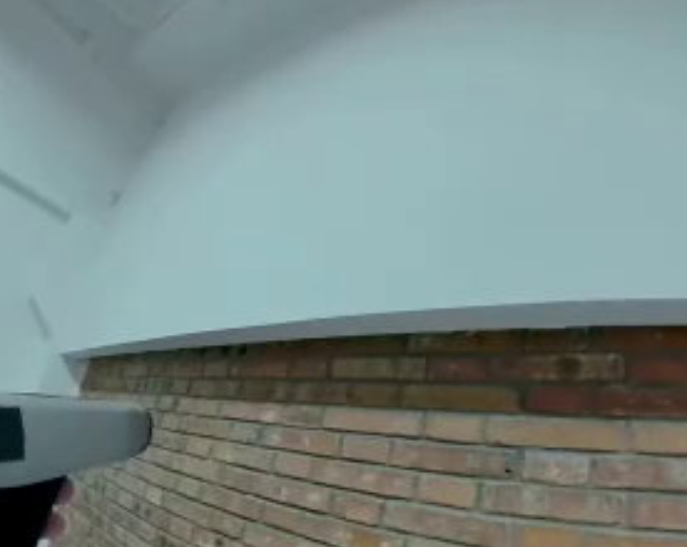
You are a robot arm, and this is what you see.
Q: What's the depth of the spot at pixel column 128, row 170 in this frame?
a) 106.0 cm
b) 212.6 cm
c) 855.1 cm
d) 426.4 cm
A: b
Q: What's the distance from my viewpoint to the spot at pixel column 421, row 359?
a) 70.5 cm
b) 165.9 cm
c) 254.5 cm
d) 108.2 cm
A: a
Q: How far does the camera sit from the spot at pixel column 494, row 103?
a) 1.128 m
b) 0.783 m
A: b
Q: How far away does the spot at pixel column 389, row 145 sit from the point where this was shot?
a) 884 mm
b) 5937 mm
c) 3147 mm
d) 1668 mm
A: a
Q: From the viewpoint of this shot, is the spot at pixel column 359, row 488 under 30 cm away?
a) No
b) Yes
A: a
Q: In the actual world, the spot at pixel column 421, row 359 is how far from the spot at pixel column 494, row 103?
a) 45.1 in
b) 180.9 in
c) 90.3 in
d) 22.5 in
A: d
